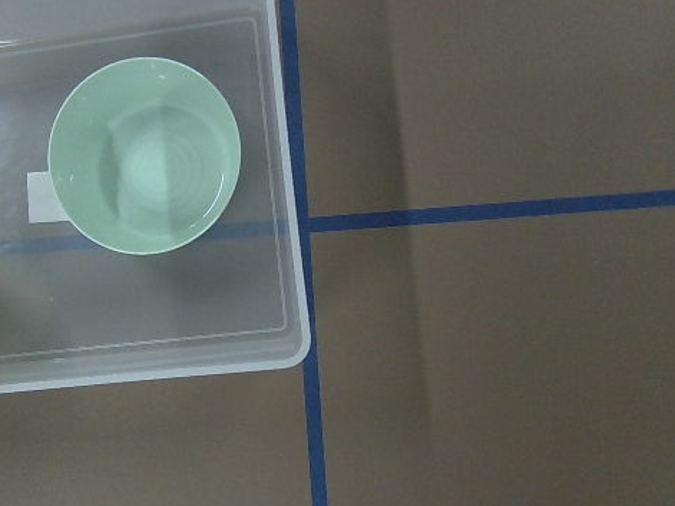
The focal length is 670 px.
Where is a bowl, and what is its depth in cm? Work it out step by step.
Pixel: (144, 151)
Edges: (144, 58), (144, 254)
Size in the image = 254 - 58 = 196 px
Physical size ≈ 12.1 cm
Distance from the camera = focal length × physical size / size in the image = 670 × 12.1 / 196 = 41.4 cm
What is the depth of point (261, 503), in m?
0.442
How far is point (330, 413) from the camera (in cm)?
43.9
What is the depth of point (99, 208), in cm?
45.1
